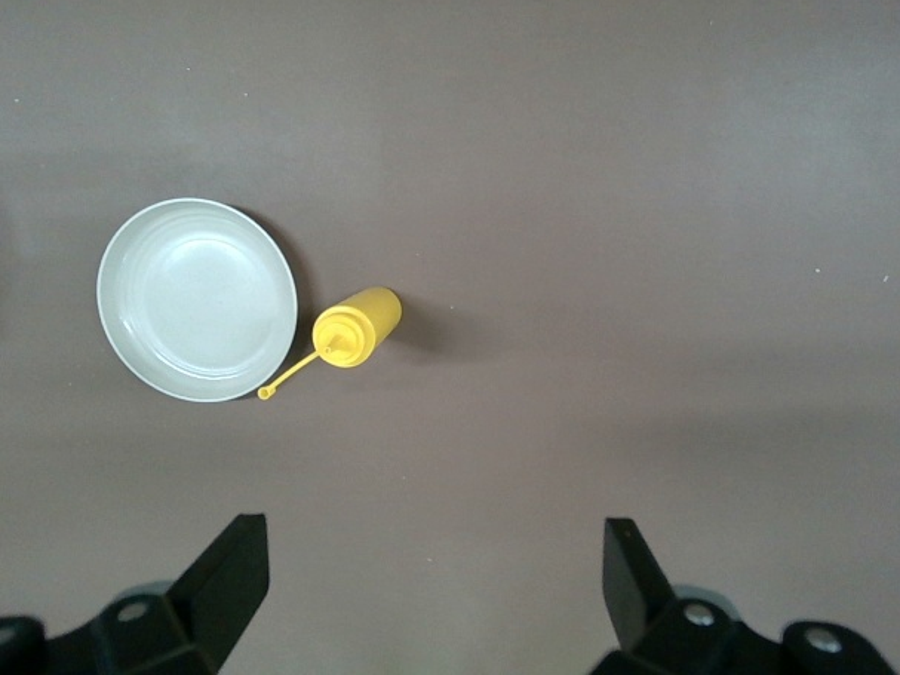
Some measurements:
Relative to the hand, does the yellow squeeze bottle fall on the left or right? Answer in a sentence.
The lateral correction needed for the yellow squeeze bottle is to the left.
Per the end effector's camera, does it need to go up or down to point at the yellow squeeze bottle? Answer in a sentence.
To face the yellow squeeze bottle head-on, the arm should shift in its camera frame up.
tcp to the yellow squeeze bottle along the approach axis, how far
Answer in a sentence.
The forward offset of the yellow squeeze bottle from the gripper's fingertips along the gripper's pointing direction is 26.1 cm.
